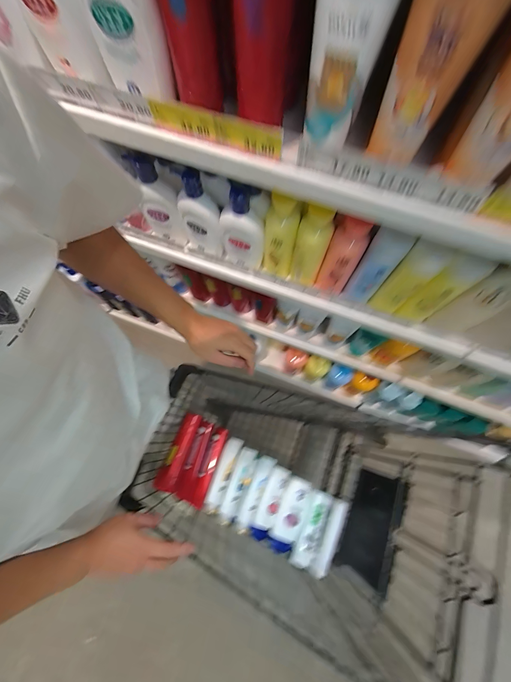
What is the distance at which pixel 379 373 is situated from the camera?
90.7 centimetres

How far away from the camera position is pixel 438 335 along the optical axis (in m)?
0.601

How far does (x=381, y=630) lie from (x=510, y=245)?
701 millimetres

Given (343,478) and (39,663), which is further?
(39,663)

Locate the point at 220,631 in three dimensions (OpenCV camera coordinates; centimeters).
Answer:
(-14.4, 118.0, 114.0)

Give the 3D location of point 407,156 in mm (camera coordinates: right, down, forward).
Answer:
(175, -211, 321)

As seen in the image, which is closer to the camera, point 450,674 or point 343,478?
point 450,674

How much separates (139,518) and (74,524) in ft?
0.336

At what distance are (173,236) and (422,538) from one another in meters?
0.800

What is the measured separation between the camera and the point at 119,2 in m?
0.283

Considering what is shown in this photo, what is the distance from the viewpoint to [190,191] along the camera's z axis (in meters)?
0.510

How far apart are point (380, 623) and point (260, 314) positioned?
766 mm

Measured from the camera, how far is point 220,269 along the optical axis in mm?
670

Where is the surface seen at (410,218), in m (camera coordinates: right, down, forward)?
(0.197, -0.156, 0.356)

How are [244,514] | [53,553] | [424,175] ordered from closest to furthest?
1. [424,175]
2. [53,553]
3. [244,514]

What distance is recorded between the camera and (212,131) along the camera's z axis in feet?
1.174

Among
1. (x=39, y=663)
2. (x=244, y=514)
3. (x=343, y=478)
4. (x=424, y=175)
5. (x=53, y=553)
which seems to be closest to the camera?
(x=424, y=175)

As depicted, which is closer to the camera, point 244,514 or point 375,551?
point 375,551

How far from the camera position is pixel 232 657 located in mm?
1094

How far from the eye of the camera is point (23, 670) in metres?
1.038

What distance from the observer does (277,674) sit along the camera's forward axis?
1.071 meters

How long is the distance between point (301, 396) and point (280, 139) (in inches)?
45.16

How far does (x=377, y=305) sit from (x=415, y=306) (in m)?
0.074
